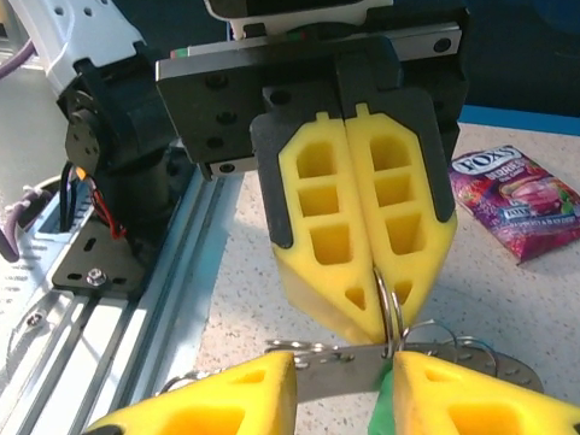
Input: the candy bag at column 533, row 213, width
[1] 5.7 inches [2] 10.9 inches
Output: [1] 5.7 inches
